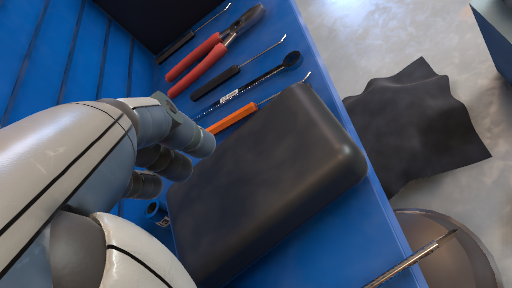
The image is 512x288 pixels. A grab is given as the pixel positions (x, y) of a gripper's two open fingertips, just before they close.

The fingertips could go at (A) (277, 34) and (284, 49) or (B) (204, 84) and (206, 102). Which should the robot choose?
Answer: B

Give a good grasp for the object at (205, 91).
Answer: [[234, 62], [235, 84]]

